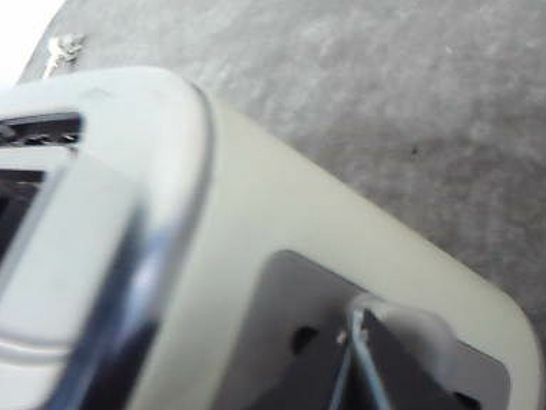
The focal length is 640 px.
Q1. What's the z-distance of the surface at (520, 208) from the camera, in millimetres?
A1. Around 272 mm.

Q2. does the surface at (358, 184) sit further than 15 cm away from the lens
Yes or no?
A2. Yes

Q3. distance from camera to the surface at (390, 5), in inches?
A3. About 16.0 in from the camera.

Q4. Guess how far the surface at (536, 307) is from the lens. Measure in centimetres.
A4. Looks like 24.7 cm.

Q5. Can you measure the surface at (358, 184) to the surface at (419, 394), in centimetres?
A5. It comes to 26.7 cm.

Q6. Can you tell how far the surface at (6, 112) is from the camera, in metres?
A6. The camera is 0.204 m from the surface at (6, 112).

